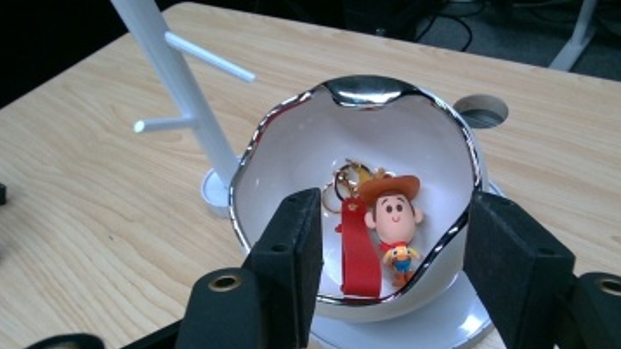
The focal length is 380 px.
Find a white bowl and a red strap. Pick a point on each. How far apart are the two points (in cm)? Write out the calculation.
White bowl: at (359, 127), depth ≈ 25.3 cm
Red strap: at (359, 259), depth ≈ 18.0 cm
Difference in the image plane ≈ 7.8 cm
Depth difference = 25.3 − 18.0 = 7.3 cm
Straight-line distance = √(difference in the image plane² + depth difference²) = √(7.8² + 7.3²) = 10.7 cm
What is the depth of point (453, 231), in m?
0.163
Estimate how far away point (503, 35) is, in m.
1.530
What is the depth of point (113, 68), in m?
0.501
